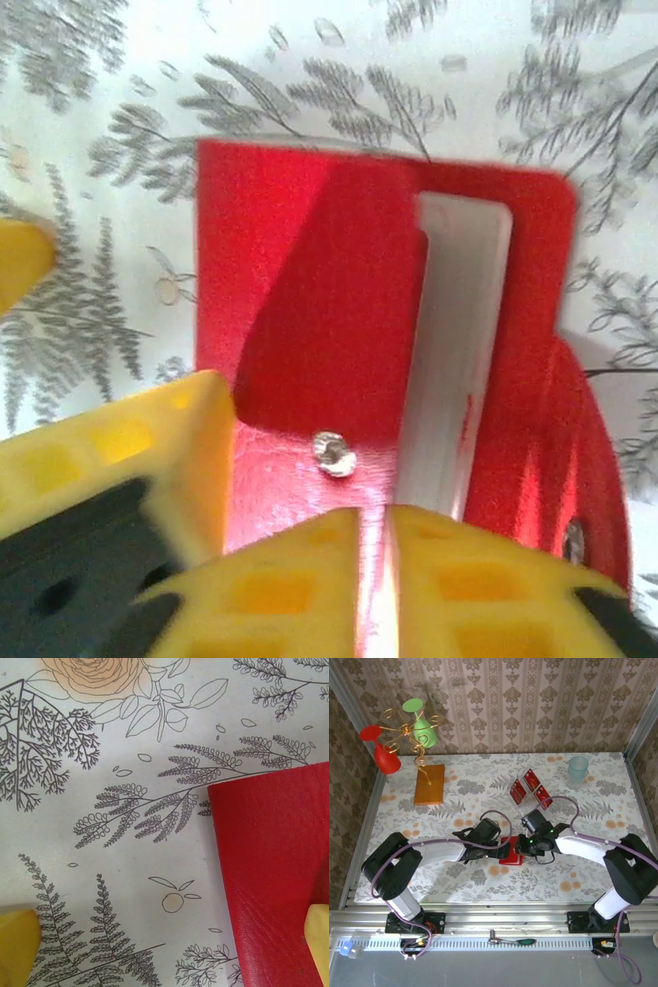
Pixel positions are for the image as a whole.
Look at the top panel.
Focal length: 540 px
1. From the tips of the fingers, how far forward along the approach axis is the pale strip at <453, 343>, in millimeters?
27 mm
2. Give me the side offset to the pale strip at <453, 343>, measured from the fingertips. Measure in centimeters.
1.6 cm right
